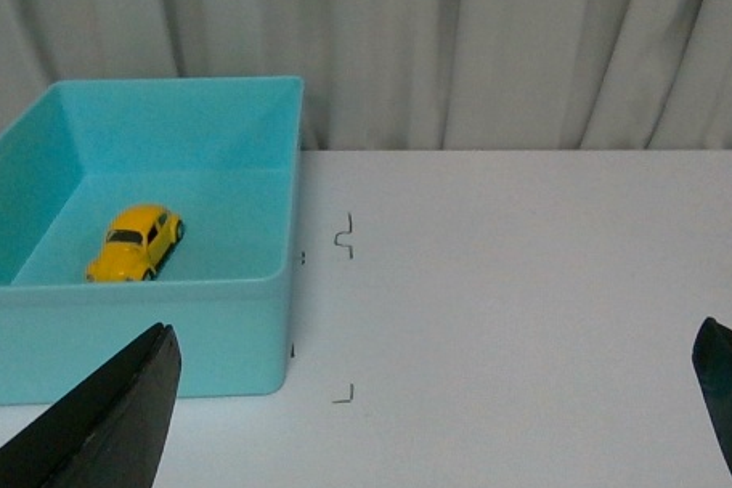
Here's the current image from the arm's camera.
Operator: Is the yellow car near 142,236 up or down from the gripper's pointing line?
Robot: You'd move down.
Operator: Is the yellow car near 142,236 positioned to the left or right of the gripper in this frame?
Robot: The answer is left.
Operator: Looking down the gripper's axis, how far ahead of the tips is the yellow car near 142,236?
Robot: About 31.7 centimetres.
